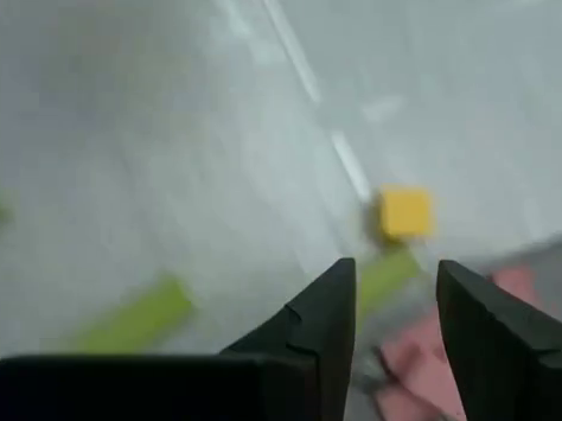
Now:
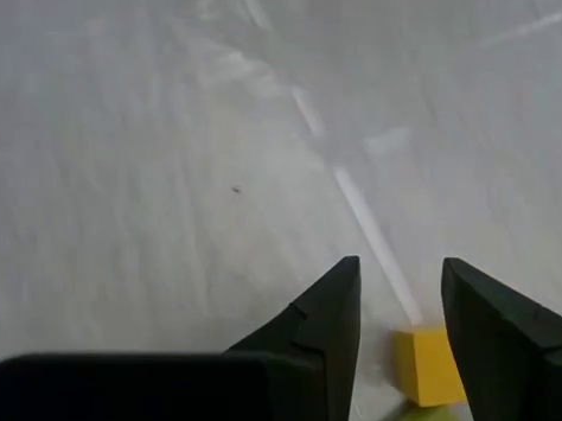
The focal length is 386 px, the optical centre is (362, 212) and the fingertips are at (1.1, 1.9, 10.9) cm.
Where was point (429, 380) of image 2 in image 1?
[397, 216]
